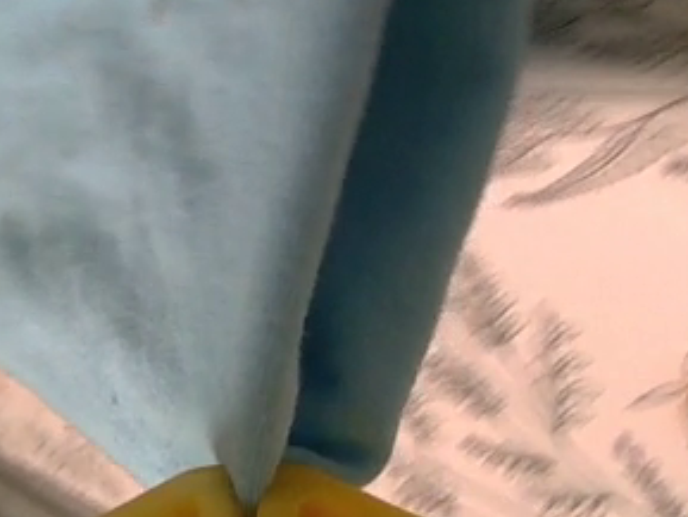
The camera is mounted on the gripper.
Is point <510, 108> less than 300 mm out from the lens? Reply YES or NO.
YES
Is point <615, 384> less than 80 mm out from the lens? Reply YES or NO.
NO
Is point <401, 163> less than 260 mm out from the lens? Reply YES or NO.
YES
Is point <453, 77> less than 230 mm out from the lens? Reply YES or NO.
YES
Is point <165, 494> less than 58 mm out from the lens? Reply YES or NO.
NO
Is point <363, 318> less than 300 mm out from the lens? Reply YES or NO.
YES
